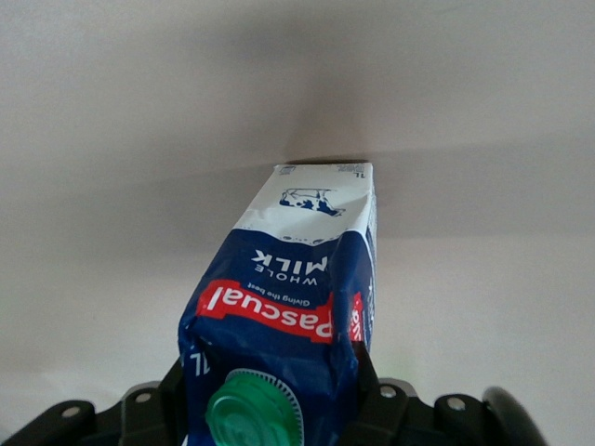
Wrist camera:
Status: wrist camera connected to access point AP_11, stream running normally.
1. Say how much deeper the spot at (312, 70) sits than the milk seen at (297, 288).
10.9 cm
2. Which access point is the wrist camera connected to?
The wrist camera is connected to access point AP_11.
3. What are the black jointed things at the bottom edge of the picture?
gripper fingers
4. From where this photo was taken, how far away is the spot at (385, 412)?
10.2 cm
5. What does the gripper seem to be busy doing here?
holding a carton
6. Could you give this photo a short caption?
A black gripper holds a blue and white Pascual whole milk carton over a pale surface.
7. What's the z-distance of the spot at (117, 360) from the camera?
52.7 cm
